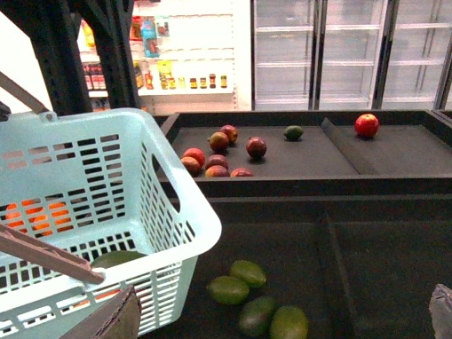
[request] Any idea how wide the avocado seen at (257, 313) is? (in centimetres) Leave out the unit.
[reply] 5.3
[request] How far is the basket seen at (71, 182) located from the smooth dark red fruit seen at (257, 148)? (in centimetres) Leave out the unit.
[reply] 85.3
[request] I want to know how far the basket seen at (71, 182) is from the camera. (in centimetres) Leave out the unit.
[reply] 50.5
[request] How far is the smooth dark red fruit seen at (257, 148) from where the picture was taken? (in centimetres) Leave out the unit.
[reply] 128.5
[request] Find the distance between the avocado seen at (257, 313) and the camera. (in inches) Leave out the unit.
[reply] 24.5
